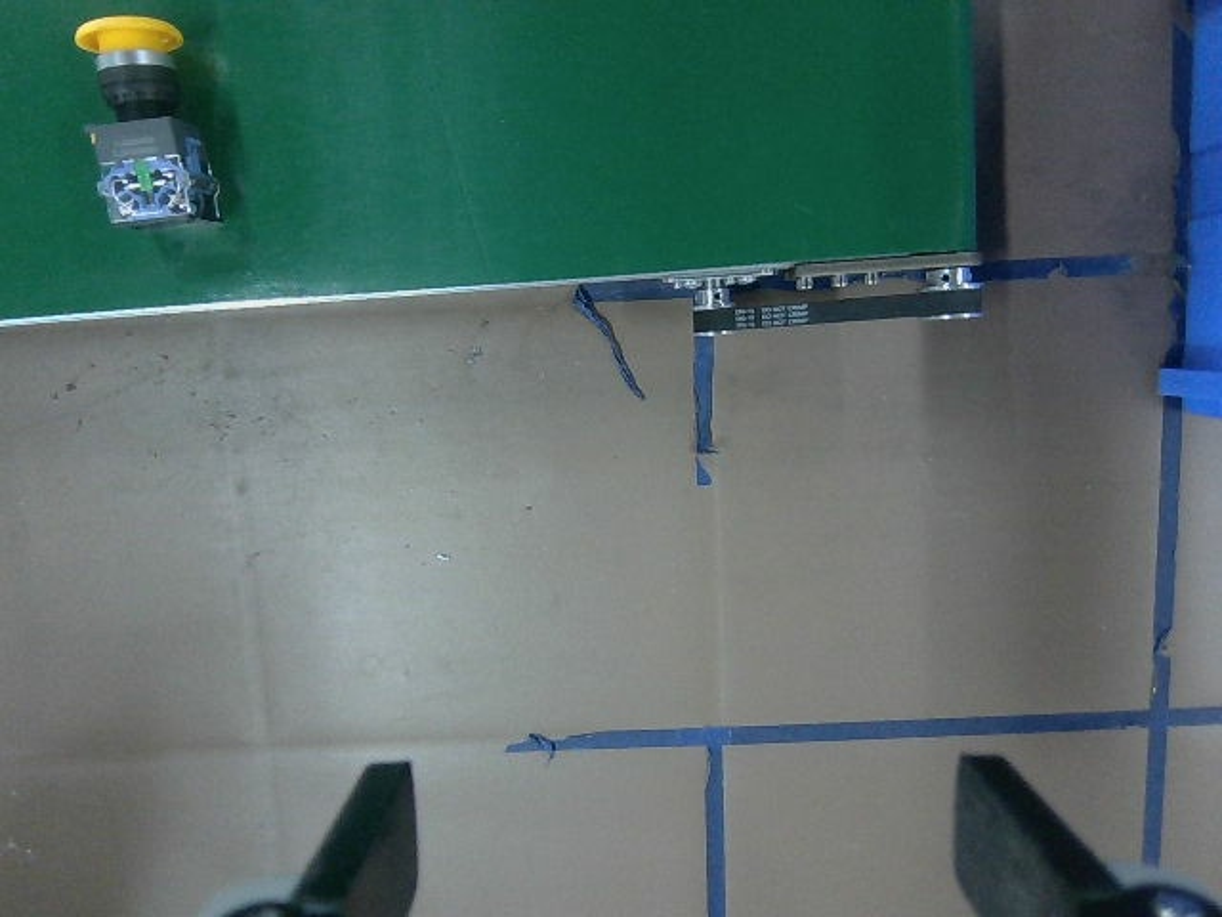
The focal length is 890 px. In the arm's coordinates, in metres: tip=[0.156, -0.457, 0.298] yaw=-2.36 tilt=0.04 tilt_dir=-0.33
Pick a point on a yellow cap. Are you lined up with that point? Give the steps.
Yellow cap: at (117, 33)
Going straight down, the gripper lands at: (651, 526)
Gap right in the picture ≈ -0.212 m
Gap up in the picture ≈ 0.219 m
Picture right, in the arm's axes = (cos(yaw), sin(yaw)) = (cos(-2.36), sin(-2.36)) = (-0.710, -0.704)
Picture up, in the arm's axes = (-sin(yaw), cos(yaw)) = (0.704, -0.710)
Move = gap right · picture right + gap up · picture up = -0.212 · (-0.710, -0.704) + 0.219 · (0.704, -0.710) = (0.305, -0.006) m
Target = tip + move = (0.156, -0.457) + (0.305, -0.006) = (0.461, -0.463) m
Distance to move = √(0.305² + (-0.006)²) = 0.305 m
Lined up (within 0.02 m)? 0.305 ≥ 0.02, so no
